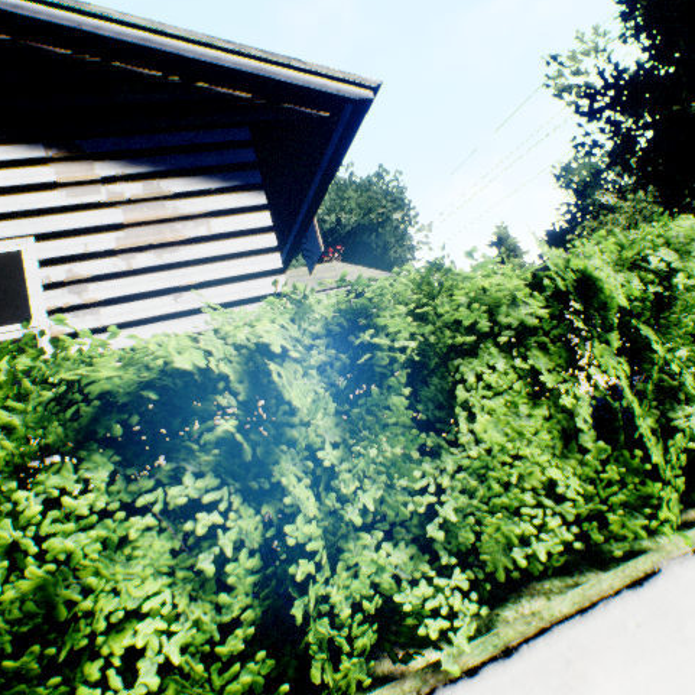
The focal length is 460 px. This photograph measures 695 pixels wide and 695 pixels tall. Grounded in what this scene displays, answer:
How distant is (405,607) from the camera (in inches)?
104

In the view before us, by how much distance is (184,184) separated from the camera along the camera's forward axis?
441 cm

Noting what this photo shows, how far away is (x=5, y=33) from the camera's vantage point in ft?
13.4

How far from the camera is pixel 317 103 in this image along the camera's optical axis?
4745 millimetres

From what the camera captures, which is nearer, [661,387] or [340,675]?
[340,675]

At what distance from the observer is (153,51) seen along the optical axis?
401 centimetres

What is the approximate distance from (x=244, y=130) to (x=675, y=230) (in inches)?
165

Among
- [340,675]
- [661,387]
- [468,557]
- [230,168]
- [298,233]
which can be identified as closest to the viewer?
[340,675]

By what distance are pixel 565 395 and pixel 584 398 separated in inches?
5.1

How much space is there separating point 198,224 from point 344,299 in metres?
2.32

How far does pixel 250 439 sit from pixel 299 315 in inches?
29.9

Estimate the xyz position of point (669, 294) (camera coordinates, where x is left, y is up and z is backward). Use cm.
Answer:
(-250, 43, -352)

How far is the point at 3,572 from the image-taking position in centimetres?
221

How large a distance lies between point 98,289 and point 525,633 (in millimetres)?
4073

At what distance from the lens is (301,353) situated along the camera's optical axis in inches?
108

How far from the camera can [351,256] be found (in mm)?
30764

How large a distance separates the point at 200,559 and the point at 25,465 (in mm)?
990

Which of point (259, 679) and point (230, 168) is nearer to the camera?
point (259, 679)

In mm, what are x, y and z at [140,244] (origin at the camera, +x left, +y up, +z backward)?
(1919, 973, -4245)

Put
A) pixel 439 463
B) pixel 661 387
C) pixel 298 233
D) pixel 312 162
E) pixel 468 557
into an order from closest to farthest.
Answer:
pixel 439 463 → pixel 468 557 → pixel 661 387 → pixel 312 162 → pixel 298 233

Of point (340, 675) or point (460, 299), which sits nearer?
point (340, 675)

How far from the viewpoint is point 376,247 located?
30.1 meters

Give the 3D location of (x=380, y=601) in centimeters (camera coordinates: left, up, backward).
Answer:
(-18, -137, -268)
